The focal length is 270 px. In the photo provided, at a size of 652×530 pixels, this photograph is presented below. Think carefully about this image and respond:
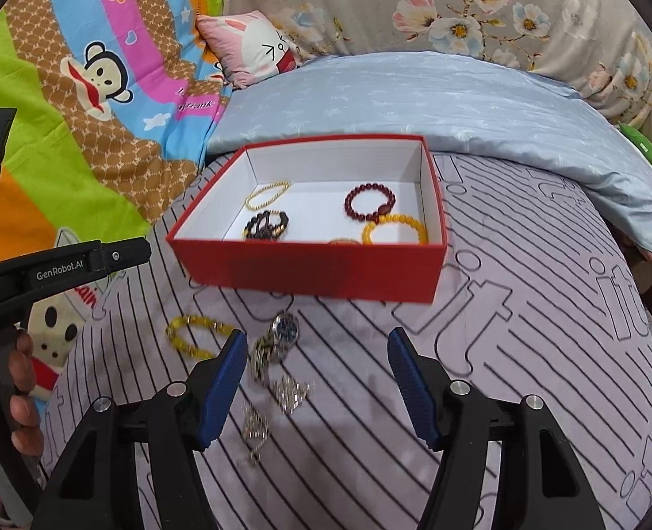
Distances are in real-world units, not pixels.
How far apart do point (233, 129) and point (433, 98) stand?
1.335 feet

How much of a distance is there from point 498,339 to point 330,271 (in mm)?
142

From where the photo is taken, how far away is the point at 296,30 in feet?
2.685

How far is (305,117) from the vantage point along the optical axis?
44.0cm

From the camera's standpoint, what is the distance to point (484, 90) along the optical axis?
0.515 metres

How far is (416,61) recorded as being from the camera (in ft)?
2.444

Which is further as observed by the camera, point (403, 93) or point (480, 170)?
point (403, 93)

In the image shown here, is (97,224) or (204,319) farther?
(97,224)

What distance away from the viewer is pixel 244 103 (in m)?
0.590

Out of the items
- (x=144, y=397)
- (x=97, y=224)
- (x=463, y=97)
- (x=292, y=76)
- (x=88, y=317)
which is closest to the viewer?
(x=144, y=397)

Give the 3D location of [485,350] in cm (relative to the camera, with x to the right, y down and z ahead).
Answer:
(12.0, 6.4, 17.4)

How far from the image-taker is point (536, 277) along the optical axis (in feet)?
0.666

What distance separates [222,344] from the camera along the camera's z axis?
8.37 inches

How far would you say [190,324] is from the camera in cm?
22.8

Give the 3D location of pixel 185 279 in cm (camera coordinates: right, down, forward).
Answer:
(-15.0, 1.6, 26.5)

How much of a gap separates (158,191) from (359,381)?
473mm

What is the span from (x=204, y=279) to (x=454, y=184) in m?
0.309

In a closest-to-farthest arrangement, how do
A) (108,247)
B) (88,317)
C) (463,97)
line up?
(108,247)
(88,317)
(463,97)

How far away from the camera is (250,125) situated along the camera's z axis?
453mm

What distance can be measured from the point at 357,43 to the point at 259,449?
123.4 centimetres

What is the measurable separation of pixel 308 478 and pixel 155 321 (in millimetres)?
204

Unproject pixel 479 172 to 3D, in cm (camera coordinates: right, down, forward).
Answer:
(21.2, -12.7, 32.1)

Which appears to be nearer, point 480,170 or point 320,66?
point 480,170
